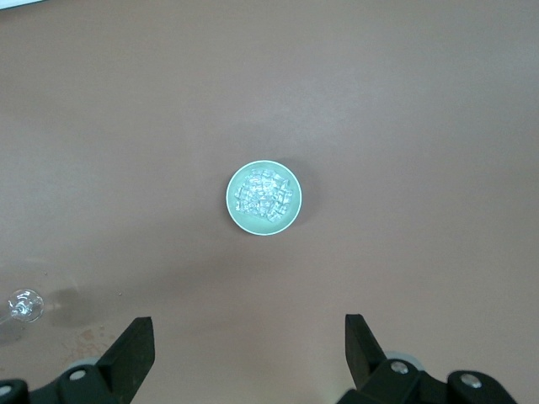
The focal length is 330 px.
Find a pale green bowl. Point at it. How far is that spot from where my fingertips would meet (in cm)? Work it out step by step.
Where the fingertips would meet: at (249, 321), depth ≈ 16.4 cm
Pale green bowl: at (258, 226), depth ≈ 60.8 cm
Forward = object depth - fingertip depth = 60.8 - 16.4 = 44.4 cm
Right of the fingertips ≈ -1.2 cm
Down from the fingertips ≈ -1.6 cm
Straight-line distance = √(forward² + right² + down²) = √(44.4² + (-1.2)² + (-1.6)²) = 44.4 cm
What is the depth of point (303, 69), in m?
0.60
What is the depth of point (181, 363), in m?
0.67
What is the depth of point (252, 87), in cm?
60.2
